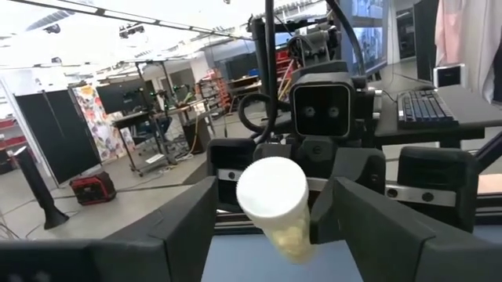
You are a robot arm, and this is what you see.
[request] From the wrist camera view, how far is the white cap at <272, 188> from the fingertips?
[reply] Approximately 0.5 cm.
